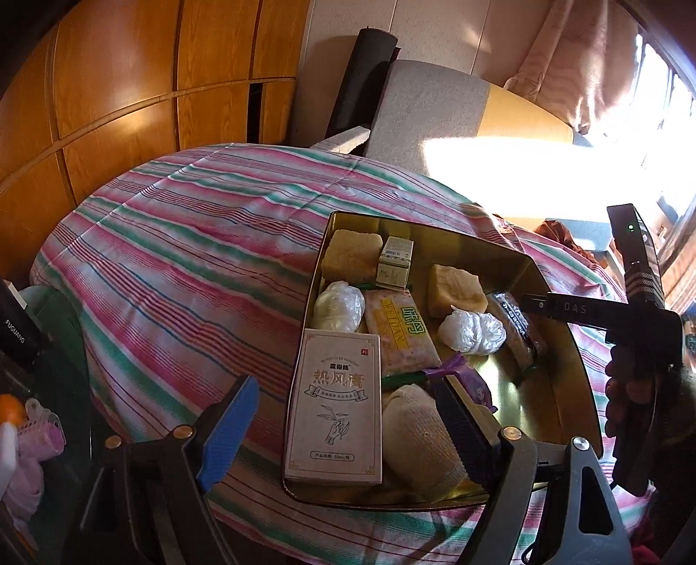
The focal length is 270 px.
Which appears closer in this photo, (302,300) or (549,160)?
(302,300)

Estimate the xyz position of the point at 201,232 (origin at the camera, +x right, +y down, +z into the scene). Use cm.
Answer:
(-19.2, -9.6, 30.8)

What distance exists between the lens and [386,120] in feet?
2.680

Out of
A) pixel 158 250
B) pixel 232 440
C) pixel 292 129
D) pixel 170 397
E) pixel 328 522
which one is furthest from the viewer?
pixel 292 129

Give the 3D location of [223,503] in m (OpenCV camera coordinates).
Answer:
(-0.085, 0.138, 0.133)

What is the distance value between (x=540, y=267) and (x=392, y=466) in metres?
0.455

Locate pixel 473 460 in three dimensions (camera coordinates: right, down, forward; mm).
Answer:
(43, 53, 71)

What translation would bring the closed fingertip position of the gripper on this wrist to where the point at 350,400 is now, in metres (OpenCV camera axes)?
(0.003, 0.020, 0.016)

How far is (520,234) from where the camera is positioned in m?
0.508

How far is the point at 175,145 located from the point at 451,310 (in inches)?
34.88

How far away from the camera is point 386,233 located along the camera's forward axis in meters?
0.302

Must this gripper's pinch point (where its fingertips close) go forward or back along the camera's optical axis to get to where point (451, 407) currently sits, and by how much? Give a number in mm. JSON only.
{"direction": "back", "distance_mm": 38}

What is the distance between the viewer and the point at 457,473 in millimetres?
128

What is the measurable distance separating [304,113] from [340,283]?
129.6 centimetres

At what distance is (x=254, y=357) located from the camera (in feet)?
0.698

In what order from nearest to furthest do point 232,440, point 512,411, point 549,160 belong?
point 232,440 < point 512,411 < point 549,160

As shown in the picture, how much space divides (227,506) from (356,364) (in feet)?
0.455

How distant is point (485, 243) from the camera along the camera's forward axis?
0.300 metres

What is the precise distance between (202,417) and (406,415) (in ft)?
0.382

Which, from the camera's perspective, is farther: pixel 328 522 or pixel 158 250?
pixel 158 250

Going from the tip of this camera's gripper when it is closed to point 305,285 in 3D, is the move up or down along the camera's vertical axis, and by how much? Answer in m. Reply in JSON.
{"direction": "up", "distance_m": 0.054}

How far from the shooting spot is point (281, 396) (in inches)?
7.66

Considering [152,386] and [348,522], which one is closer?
[348,522]

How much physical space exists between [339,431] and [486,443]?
8.5 centimetres

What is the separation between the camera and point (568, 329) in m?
0.220

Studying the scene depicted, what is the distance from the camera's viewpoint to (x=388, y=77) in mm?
722

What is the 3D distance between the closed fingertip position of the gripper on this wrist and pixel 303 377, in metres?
0.034
